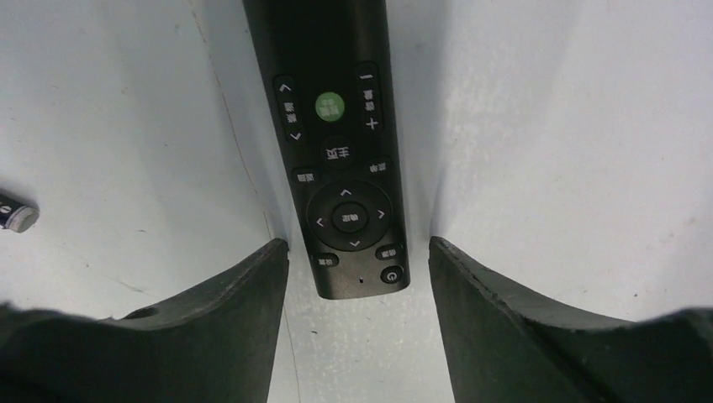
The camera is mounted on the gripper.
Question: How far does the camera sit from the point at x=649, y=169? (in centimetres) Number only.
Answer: 14.0

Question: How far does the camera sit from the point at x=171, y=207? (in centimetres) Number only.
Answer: 14.0

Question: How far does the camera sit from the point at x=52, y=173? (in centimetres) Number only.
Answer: 13.1

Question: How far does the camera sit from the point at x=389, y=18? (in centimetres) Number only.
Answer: 11.1

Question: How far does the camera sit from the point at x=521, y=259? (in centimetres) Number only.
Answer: 15.9

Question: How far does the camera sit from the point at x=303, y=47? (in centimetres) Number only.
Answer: 10.3

